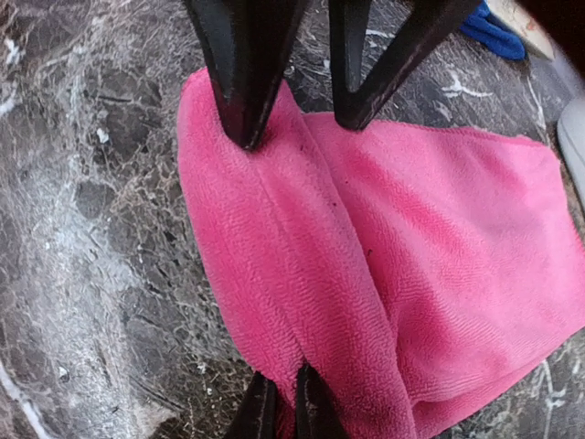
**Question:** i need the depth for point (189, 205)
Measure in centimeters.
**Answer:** around 9.8 centimetres

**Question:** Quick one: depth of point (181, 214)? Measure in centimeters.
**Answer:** around 11.5 centimetres

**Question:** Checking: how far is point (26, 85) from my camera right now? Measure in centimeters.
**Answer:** around 11.1 centimetres

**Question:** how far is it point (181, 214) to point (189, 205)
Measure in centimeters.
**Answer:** around 1.9 centimetres

